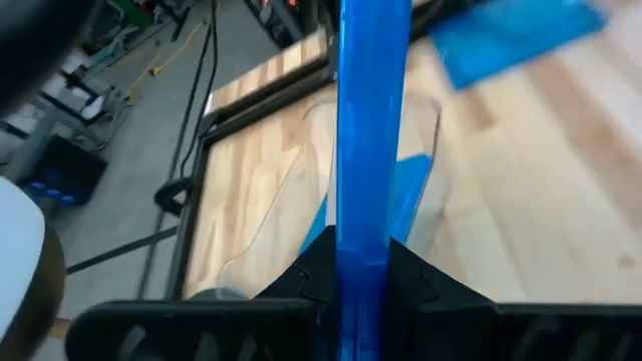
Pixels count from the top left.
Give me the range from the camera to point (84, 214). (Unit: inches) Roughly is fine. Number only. 114
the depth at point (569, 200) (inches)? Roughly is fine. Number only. 12
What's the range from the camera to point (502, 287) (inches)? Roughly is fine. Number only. 12
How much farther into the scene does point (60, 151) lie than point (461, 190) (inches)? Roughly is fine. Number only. 98
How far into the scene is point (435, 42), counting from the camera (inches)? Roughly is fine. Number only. 20
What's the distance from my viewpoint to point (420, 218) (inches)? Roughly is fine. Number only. 15
